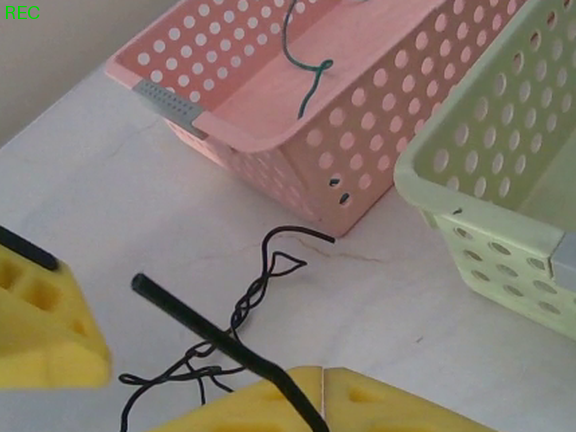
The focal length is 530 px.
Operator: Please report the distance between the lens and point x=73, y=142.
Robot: 51.1 cm
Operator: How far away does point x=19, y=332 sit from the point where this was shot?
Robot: 16.0 cm
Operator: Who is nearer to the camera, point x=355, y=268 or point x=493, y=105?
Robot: point x=493, y=105
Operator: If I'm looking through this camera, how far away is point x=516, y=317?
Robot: 21.6 cm
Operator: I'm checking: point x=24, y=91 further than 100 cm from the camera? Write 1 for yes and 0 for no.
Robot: 0
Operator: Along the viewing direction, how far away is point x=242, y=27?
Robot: 41.2 cm
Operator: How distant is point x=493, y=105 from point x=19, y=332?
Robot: 18.7 cm
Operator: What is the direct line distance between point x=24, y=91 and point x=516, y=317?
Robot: 64.6 cm
